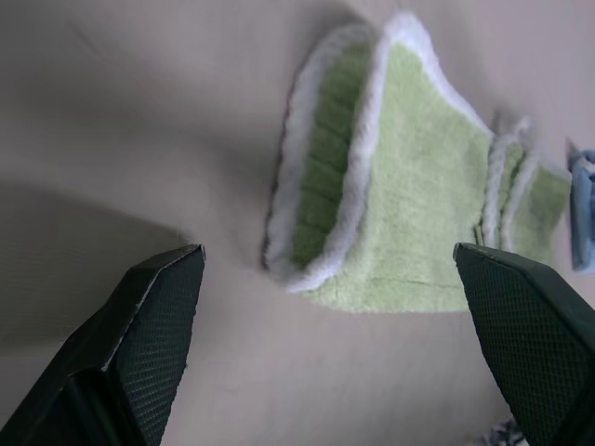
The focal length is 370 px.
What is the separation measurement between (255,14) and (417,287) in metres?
0.12

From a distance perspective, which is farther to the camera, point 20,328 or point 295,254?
point 295,254

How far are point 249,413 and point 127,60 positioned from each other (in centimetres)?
10.3

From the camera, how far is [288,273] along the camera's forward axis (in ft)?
0.37

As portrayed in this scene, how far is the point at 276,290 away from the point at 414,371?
10.0cm

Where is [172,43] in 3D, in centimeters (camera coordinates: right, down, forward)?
(-3.2, -4.7, 9.3)

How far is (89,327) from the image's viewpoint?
63 millimetres

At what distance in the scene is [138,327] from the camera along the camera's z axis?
6.4 cm

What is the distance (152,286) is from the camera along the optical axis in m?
0.07

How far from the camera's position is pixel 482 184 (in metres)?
0.21

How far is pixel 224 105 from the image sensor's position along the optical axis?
0.10 meters

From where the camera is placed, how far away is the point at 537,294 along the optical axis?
0.220ft

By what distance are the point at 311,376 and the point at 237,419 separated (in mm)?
32

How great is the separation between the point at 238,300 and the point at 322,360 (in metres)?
0.04

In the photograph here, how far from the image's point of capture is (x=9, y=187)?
7.2 cm

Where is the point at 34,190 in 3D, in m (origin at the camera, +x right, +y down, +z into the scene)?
(-0.054, -0.007, 0.075)

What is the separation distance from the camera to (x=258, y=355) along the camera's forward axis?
11.3 centimetres

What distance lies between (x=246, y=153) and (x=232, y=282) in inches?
1.51

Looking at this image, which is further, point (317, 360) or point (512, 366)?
point (317, 360)

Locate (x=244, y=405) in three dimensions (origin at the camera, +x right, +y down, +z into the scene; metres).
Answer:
(-0.016, 0.054, 0.109)

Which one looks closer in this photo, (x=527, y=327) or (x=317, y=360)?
(x=527, y=327)
